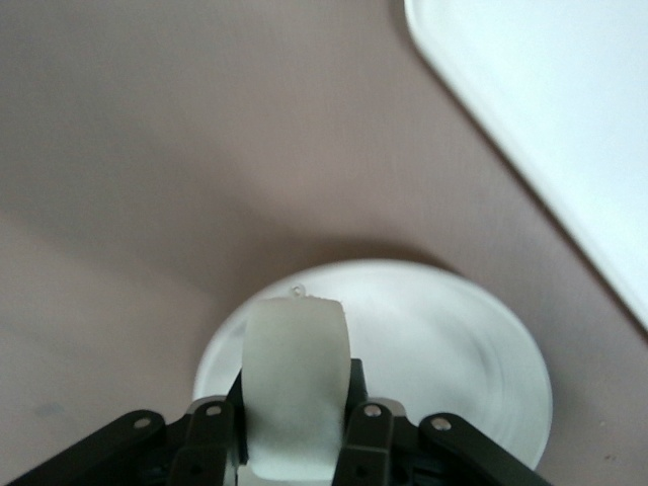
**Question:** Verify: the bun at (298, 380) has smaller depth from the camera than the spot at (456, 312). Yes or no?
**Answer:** Yes

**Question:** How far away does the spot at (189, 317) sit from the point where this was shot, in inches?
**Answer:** 9.0 inches

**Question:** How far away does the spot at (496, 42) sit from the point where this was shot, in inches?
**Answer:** 6.9 inches

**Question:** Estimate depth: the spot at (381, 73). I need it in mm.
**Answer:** 186 millimeters

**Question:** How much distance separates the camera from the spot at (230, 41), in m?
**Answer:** 0.183 meters

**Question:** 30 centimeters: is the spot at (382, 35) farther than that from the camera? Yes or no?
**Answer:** No

